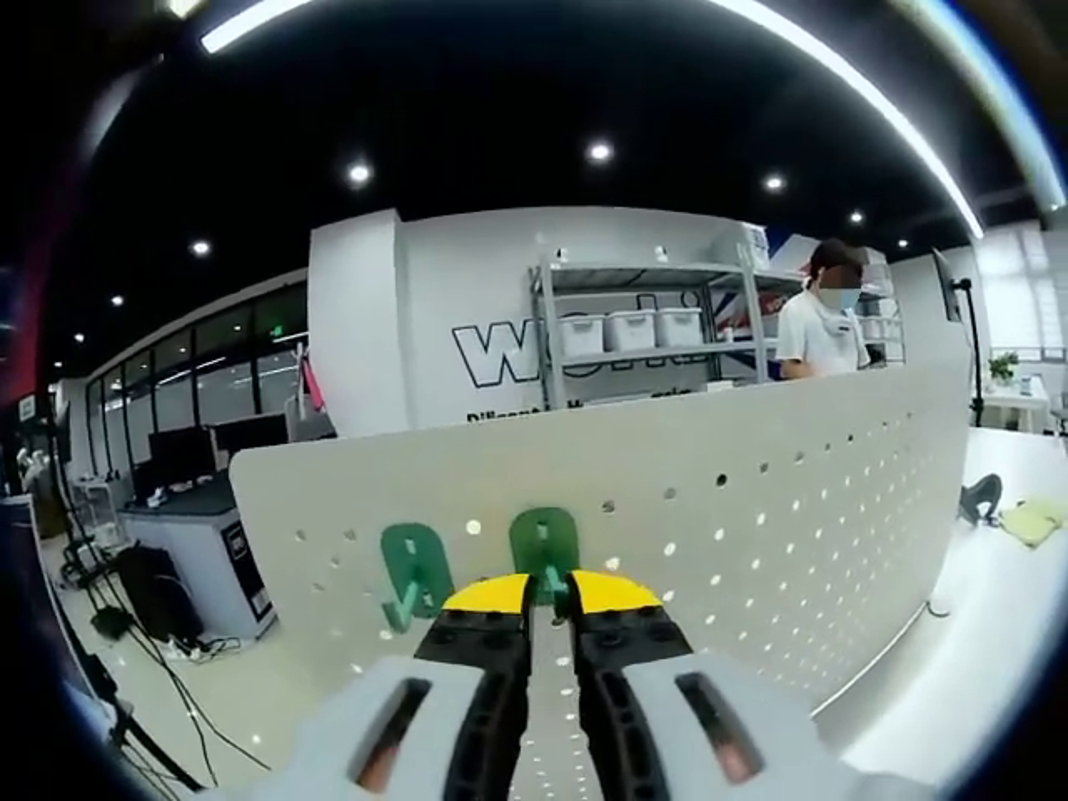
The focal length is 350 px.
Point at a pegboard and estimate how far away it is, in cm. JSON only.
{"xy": [751, 501], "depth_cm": 13.9}
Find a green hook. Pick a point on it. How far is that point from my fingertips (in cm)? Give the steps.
Where the fingertips would meet: at (536, 544), depth: about 12.4 cm
Green hook: at (544, 548), depth: about 12.4 cm
Ahead = object depth - fingertip depth = 12.4 - 12.4 = 0.0 cm
Right of the fingertips: about 0.3 cm
Down from the fingertips: about 0.1 cm
Total distance = sqrt(ahead^2 + right^2 + down^2) = sqrt(0.0^2 + 0.3^2 + 0.1^2) = 0.3 cm
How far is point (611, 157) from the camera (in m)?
2.186
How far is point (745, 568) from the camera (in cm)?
14.1
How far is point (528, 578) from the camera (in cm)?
10.5
